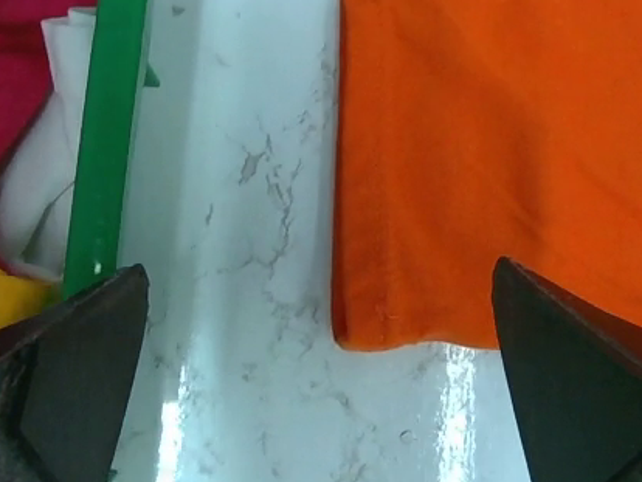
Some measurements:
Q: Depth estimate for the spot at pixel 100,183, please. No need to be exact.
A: 145 mm
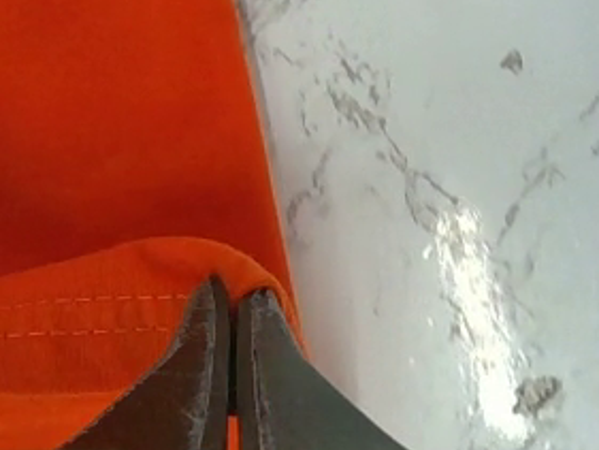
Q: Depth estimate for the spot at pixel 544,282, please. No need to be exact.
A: 209 mm
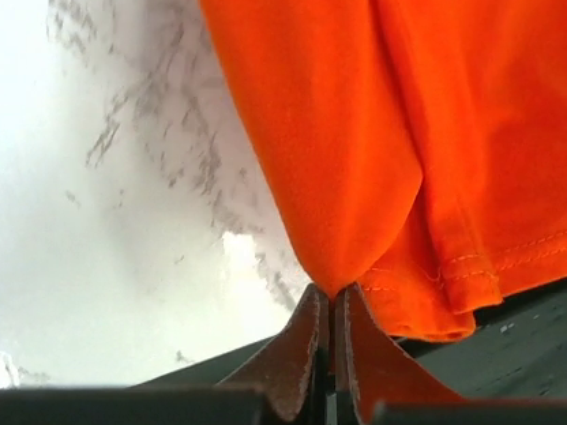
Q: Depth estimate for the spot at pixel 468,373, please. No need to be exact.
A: 290 mm
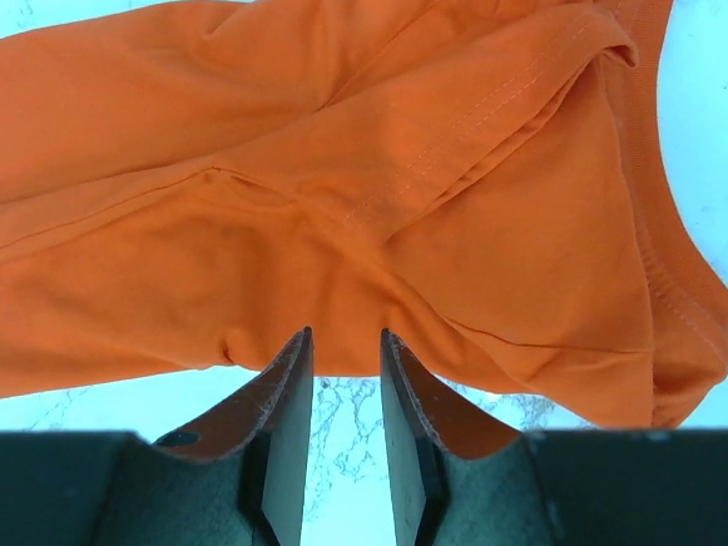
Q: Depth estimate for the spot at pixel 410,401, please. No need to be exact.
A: 92 mm
